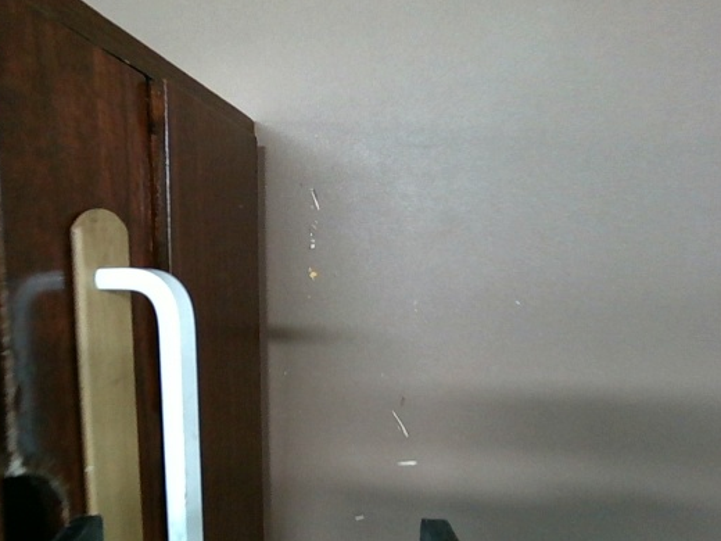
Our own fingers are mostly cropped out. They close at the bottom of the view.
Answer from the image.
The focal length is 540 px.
Wrist-cam up/down from the gripper's centerline toward the handle = Up.
sideways offset of the handle from fingertips = 1.3 inches left.
forward gap from the jaw tips along the gripper's axis to the handle = 0.8 inches.
